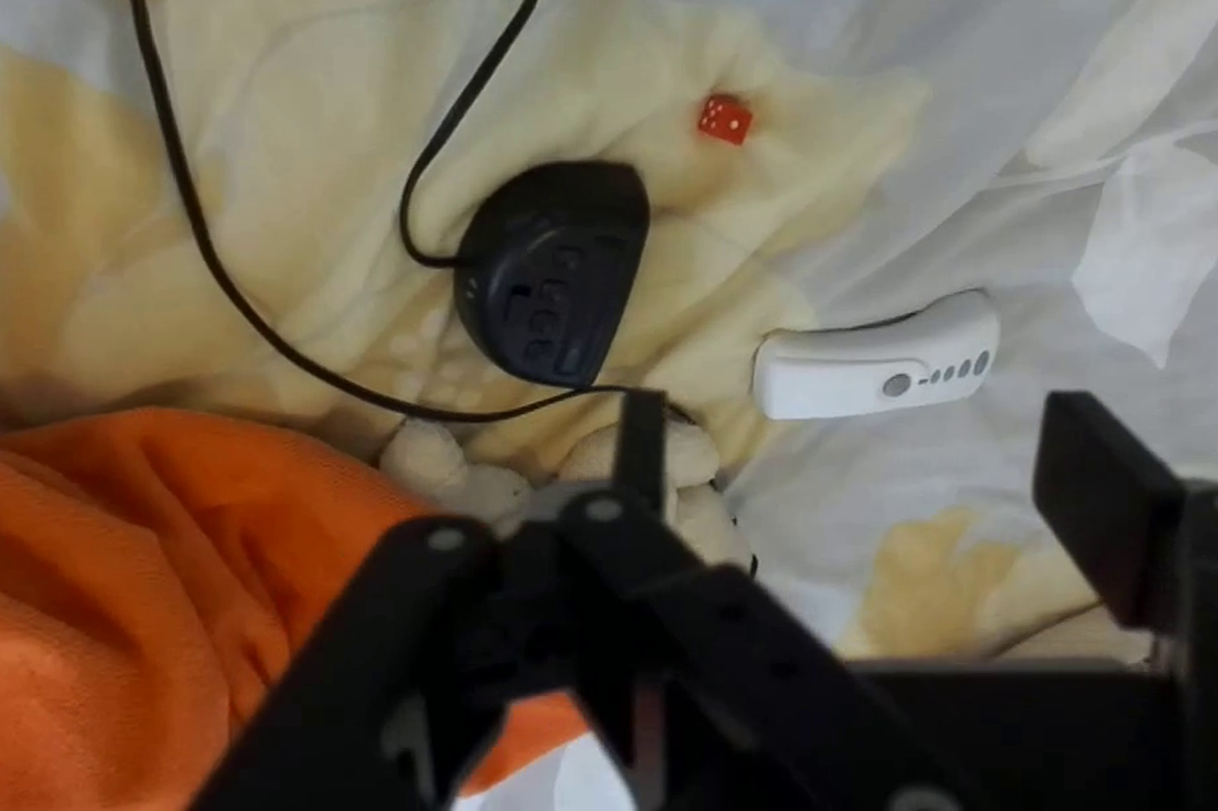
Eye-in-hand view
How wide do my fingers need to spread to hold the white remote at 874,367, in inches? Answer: I'd put it at 1.8in.
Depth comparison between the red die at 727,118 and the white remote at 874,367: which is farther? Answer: The white remote sits farther back.
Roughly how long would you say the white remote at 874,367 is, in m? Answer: around 0.132m
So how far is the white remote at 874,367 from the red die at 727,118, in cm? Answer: Estimated: 15.7cm.
